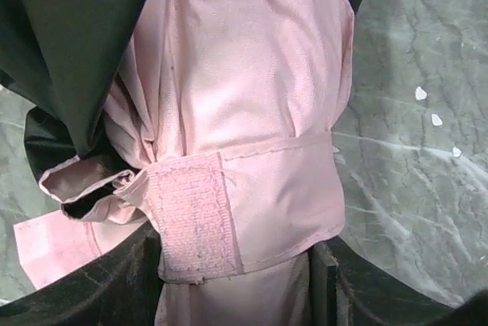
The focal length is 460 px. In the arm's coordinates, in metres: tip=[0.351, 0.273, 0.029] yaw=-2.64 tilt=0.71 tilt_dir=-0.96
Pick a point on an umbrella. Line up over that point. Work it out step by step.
Umbrella: pixel (163, 26)
Spot straight below the gripper: (242, 227)
Error right in the picture ≈ -0.011 m
Error up in the picture ≈ 0.057 m
Picture right, in the arm's axes = (cos(yaw), sin(yaw)) = (cos(-2.64), sin(-2.64)) = (-0.877, -0.481)
Picture up, in the arm's axes = (-sin(yaw), cos(yaw)) = (0.481, -0.877)
Move = error right × picture right + error up × picture up = -0.011 × (-0.877, -0.481) + 0.057 × (0.481, -0.877) = (0.037, -0.045) m
Goal = tip + move = (0.351, 0.273) + (0.037, -0.045) = (0.388, 0.228) m
Distance to move = √(0.037² + (-0.045)²) = 0.058 m
Lined up before moving (within 0.02 m)? 0.058 ≥ 0.02, so no
